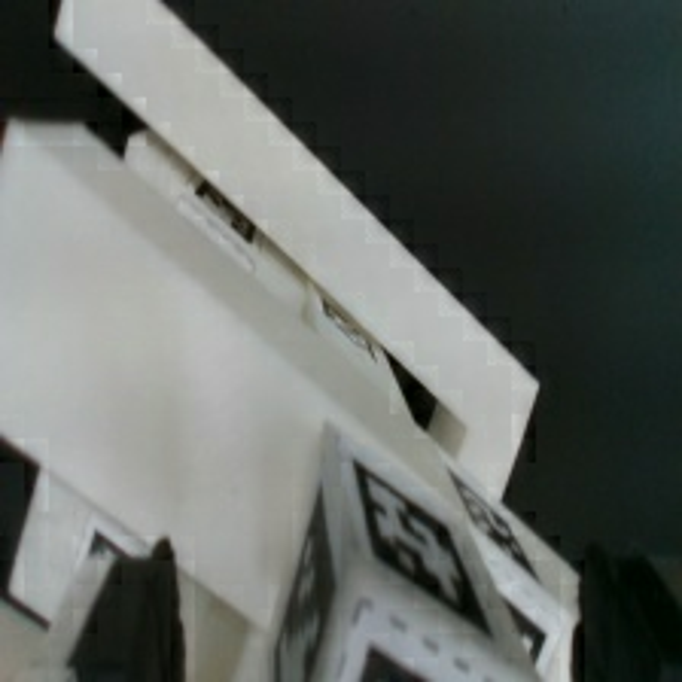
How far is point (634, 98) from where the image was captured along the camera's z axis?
0.660 feet

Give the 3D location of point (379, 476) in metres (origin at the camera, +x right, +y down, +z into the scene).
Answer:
(0.006, 0.014, 0.083)

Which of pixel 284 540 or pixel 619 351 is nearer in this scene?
pixel 284 540

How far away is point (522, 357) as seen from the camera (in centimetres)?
21.0

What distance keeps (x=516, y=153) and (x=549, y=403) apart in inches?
2.51

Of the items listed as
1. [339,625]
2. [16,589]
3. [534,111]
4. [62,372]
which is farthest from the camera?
[534,111]

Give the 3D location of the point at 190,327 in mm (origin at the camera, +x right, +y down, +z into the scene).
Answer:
(-29, -1, 91)

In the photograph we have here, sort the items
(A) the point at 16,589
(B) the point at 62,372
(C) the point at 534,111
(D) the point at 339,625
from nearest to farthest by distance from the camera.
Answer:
(D) the point at 339,625 < (B) the point at 62,372 < (A) the point at 16,589 < (C) the point at 534,111

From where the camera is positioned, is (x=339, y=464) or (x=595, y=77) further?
(x=595, y=77)

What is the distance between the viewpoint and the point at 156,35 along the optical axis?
152mm

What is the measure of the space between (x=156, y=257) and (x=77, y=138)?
2.3cm

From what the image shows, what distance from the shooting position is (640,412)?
0.715 ft

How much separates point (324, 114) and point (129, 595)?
0.459 ft

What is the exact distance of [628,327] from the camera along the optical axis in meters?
0.21

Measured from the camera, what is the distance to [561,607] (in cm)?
10.5

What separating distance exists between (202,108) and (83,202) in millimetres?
76

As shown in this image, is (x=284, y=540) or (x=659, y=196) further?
(x=659, y=196)

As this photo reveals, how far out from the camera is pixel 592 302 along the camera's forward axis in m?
0.21

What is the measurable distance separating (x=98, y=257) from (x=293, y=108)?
0.363 ft

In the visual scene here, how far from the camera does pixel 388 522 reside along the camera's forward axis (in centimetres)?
7.7

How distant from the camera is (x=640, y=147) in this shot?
0.20 metres

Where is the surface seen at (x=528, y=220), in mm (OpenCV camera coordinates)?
(77, -27, 203)

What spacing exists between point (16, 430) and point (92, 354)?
0.64 inches
